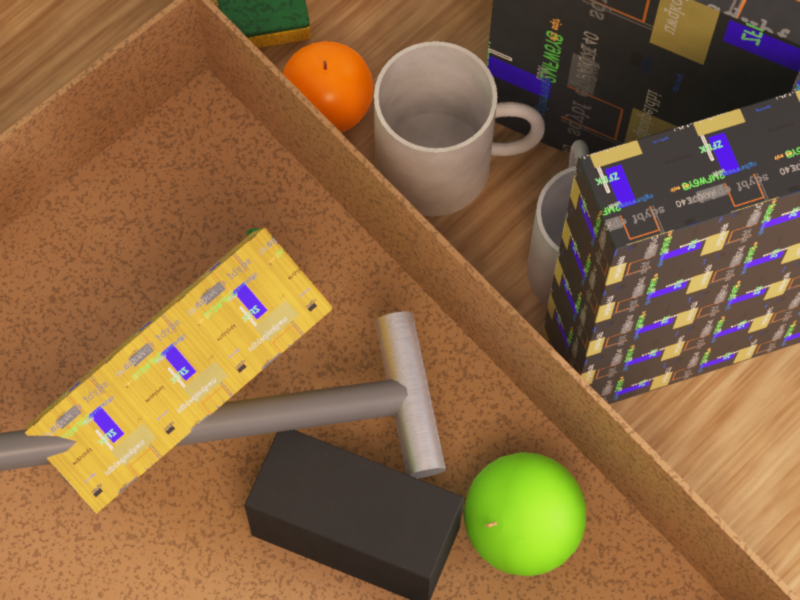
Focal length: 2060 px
the depth at the surface at x=233, y=111? (in metres)
Answer: About 1.55 meters from the camera.
Where along the depth axis is the surface at x=589, y=400, counting from the camera? (in metres)
Answer: Approximately 1.36 meters.
How far from the camera would you say the mug near x=441, y=115 is? (in metres)
Answer: 1.55 meters from the camera.
From the camera's point of view, is the surface at x=502, y=121 or the surface at x=173, y=308 farther away?
Answer: The more distant is the surface at x=502, y=121.
Can you measure the hammer near x=306, y=409 to the mug near x=441, y=115? (in metres)
Answer: Best guess: 0.30 meters.
